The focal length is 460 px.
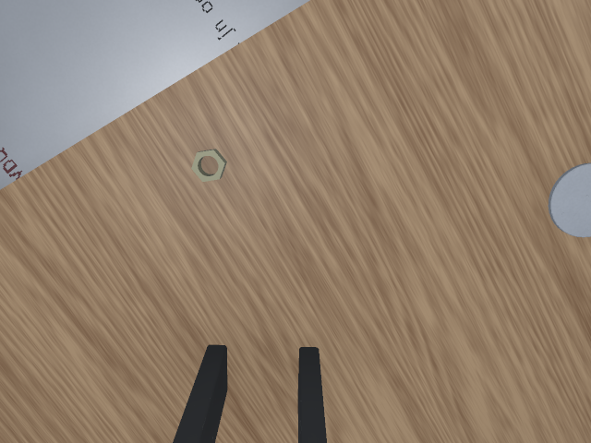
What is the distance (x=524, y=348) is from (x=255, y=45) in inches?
5.59

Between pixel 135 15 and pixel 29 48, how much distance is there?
3.6 cm

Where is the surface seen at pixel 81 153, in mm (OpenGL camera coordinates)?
(-71, 23, -153)

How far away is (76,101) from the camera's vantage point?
0.151m

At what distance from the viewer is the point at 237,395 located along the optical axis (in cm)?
17.3

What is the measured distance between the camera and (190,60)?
0.483 ft

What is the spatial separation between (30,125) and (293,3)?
0.095m

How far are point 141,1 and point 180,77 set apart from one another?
0.082 ft

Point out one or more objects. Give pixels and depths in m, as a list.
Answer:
- nut [200,171]: 0.150 m
- coin [572,201]: 0.153 m

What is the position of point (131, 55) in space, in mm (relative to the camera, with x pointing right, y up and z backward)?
(-53, 53, -147)

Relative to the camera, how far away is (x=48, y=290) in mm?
164

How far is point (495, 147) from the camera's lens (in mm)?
151

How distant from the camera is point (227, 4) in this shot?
0.143 metres

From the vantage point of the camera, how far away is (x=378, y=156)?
15.2 cm

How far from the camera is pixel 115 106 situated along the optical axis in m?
0.151
